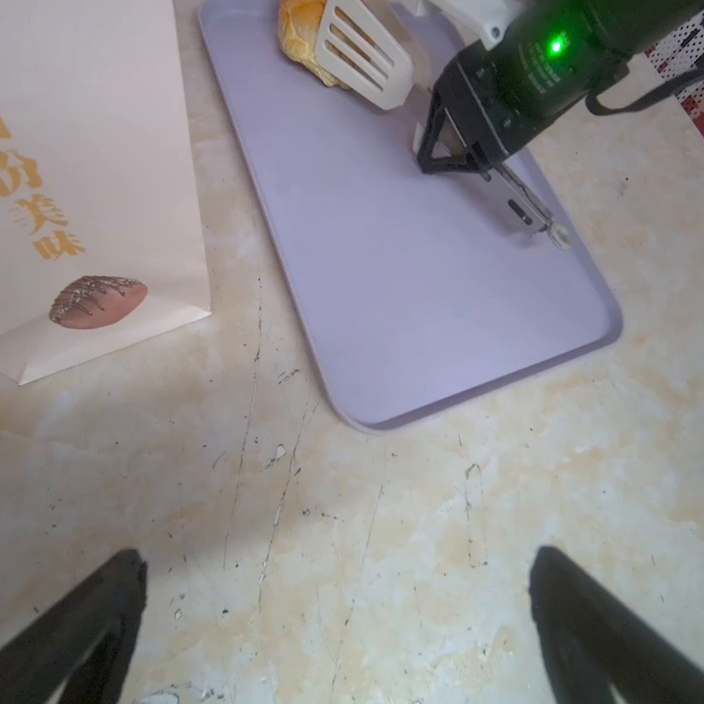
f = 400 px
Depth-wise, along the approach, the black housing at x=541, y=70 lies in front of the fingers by 19.7 cm.
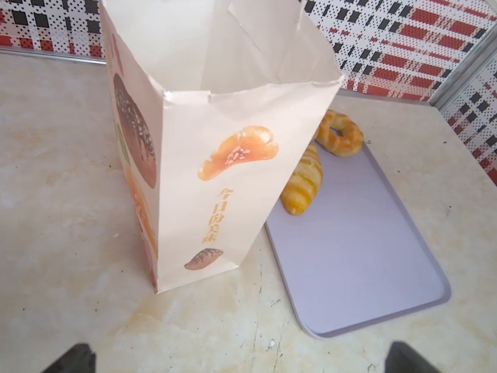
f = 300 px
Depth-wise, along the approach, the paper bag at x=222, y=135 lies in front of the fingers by 10.7 cm.
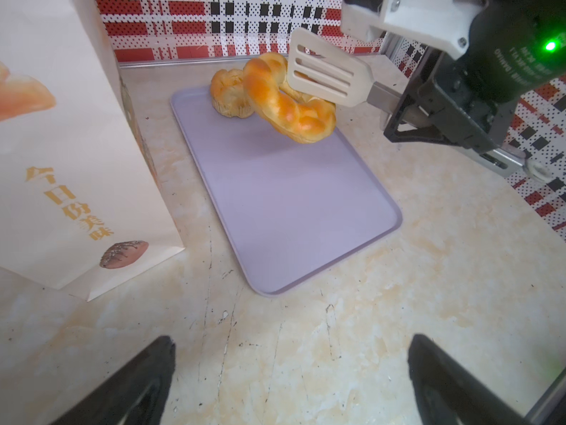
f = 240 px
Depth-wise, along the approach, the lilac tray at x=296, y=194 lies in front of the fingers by 28.9 cm.
